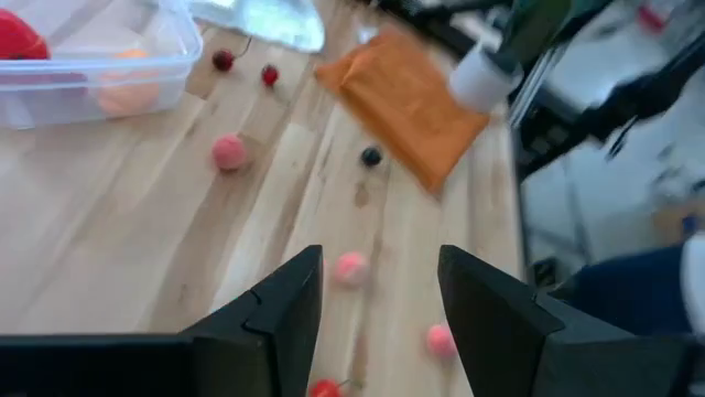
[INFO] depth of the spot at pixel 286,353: 6.8 centimetres
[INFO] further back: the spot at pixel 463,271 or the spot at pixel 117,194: The spot at pixel 117,194
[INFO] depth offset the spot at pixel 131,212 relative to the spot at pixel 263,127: -10.2 centimetres
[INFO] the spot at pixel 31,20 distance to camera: 33.0 centimetres
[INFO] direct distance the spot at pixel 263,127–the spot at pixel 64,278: 22.6 centimetres
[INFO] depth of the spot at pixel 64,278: 25.5 centimetres
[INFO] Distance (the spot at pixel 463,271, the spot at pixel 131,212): 29.8 centimetres
